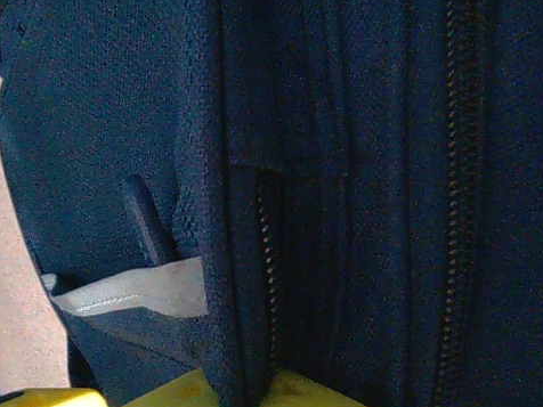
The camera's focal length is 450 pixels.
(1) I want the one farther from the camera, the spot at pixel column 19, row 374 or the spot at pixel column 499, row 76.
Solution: spot at pixel column 19, row 374
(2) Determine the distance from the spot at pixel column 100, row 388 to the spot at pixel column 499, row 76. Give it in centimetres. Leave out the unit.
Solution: 19.5
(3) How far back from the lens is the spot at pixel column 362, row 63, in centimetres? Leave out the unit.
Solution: 8.4
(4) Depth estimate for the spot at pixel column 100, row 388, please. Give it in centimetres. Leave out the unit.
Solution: 19.5
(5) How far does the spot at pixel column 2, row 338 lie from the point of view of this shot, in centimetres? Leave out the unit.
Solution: 54.7
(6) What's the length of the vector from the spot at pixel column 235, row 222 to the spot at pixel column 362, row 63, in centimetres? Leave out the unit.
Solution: 3.8
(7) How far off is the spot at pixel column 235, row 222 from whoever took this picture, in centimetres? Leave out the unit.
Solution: 7.1
